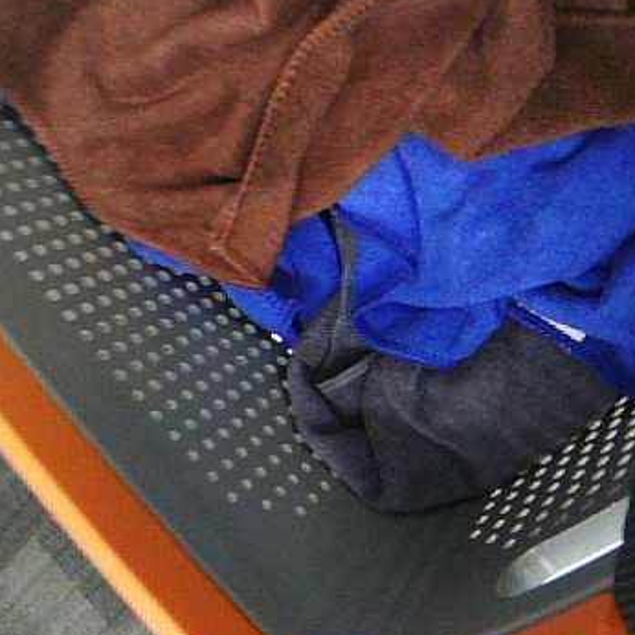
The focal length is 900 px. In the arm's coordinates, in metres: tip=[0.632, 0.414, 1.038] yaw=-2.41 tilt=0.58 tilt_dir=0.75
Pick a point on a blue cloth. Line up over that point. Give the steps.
Blue cloth: pixel (557, 248)
Going straight down, the gripper lands at: (624, 194)
Offset right in the image ≈ -0.017 m
Offset up in the image ≈ -0.020 m
Image right, in the arm's axes = (cos(yaw), sin(yaw)) = (cos(-2.41), sin(-2.41)) = (-0.744, -0.668)
Image up, in the arm's axes = (-sin(yaw), cos(yaw)) = (0.668, -0.744)
Move = offset right * image right + offset up * image up = -0.017 * (-0.744, -0.668) + (-0.020) * (0.668, -0.744) = (-0.001, 0.026) m
New position = tip + move = (0.632, 0.414) + (-0.001, 0.026) = (0.631, 0.440) m
Distance to move = sqrt((-0.001)^2 + 0.026^2) = 0.026 m
Lined up before moving (within 0.02 m)? 0.026 >= 0.02, so no
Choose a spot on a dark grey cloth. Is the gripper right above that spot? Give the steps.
Dark grey cloth: pixel (446, 421)
Going straight down, the gripper lands at: (624, 194)
Offset right in the image ≈ -0.049 m
Offset up in the image ≈ -0.098 m
Image right, in the arm's axes = (cos(yaw), sin(yaw)) = (cos(-2.41), sin(-2.41)) = (-0.744, -0.668)
Image up, in the arm's axes = (-sin(yaw), cos(yaw)) = (0.668, -0.744)
Move = offset right * image right + offset up * image up = -0.049 * (-0.744, -0.668) + (-0.098) * (0.668, -0.744) = (-0.029, 0.106) m
New position = tip + move = (0.632, 0.414) + (-0.029, 0.106) = (0.603, 0.520) m
Distance to move = sqrt((-0.029)^2 + 0.106^2) = 0.110 m
Lined up (within 0.02 m)? 0.110 >= 0.02, so no
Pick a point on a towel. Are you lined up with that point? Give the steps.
Towel: pixel (228, 63)
Going straight down, the gripper lands at: (624, 194)
Offset right in the image ≈ -0.146 m
Offset up in the image ≈ 0.030 m
Image right, in the arm's axes = (cos(yaw), sin(yaw)) = (cos(-2.41), sin(-2.41)) = (-0.744, -0.668)
Image up, in the arm's axes = (-sin(yaw), cos(yaw)) = (0.668, -0.744)
Move = offset right * image right + offset up * image up = -0.146 * (-0.744, -0.668) + 0.030 * (0.668, -0.744) = (0.129, 0.075) m
New position = tip + move = (0.632, 0.414) + (0.129, 0.075) = (0.761, 0.489) m
Distance to move = sqrt(0.129^2 + 0.075^2) = 0.149 m
Lined up (within 0.02 m)? 0.149 >= 0.02, so no
